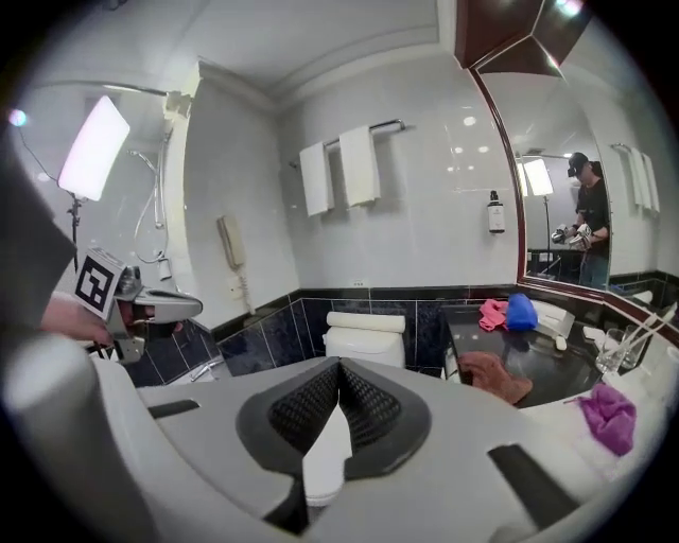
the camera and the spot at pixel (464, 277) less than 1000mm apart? yes
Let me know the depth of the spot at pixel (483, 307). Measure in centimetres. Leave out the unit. 51.7
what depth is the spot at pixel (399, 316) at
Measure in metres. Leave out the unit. 0.721
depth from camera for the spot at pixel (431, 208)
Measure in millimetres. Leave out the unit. 589
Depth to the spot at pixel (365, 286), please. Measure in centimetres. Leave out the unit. 80.4
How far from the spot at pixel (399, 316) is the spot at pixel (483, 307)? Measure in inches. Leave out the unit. 14.5
